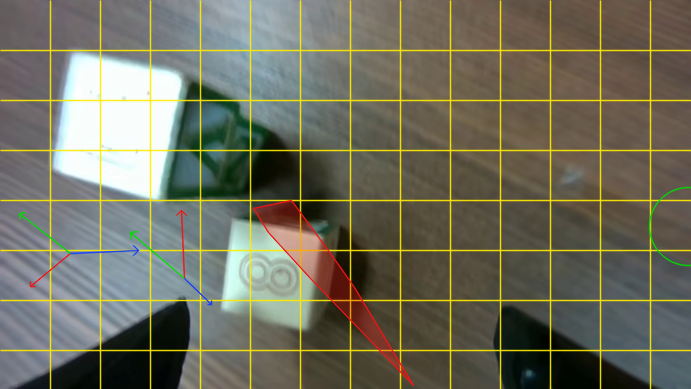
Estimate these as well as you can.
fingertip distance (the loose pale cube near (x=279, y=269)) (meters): 0.024
